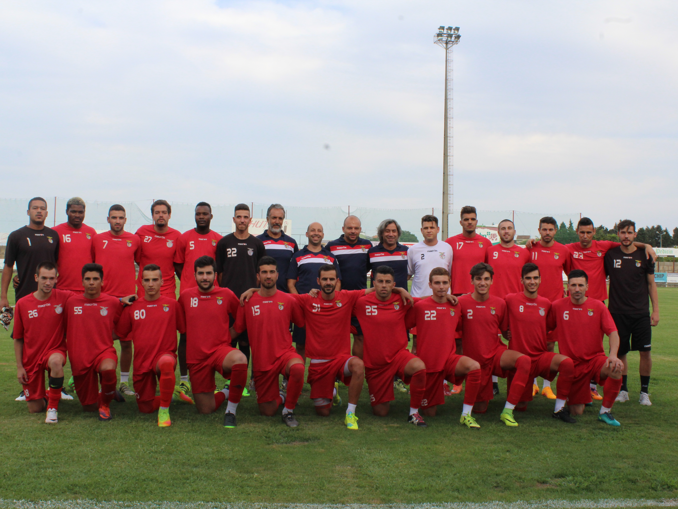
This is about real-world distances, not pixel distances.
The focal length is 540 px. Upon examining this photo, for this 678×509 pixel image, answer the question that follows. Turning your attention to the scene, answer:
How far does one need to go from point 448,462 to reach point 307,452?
1038mm

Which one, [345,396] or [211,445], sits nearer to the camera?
[211,445]

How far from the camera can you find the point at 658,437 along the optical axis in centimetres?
453

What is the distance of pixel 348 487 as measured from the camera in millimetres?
3437

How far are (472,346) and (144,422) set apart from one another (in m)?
3.12

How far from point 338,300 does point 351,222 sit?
1178mm

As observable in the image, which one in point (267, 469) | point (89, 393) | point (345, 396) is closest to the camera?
point (267, 469)

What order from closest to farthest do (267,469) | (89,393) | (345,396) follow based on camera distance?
1. (267,469)
2. (89,393)
3. (345,396)

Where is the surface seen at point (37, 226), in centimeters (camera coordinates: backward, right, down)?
(-577, -321, -29)

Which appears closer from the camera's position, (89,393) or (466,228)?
(89,393)

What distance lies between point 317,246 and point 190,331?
172 centimetres

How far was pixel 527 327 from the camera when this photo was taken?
17.6 ft

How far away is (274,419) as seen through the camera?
4.97 metres

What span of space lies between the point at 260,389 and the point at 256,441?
2.72ft

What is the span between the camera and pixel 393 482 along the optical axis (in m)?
3.52

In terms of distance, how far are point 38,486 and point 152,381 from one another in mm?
1737

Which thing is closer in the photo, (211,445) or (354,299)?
(211,445)

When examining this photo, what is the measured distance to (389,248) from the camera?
6258mm

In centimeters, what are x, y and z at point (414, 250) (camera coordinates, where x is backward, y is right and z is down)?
(-636, 89, -5)

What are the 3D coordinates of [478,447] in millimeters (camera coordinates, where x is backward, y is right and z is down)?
(-4230, 1090, 1510)

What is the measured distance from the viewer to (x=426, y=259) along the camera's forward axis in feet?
20.5

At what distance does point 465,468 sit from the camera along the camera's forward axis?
3779 millimetres

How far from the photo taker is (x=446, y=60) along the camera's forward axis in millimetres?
27735
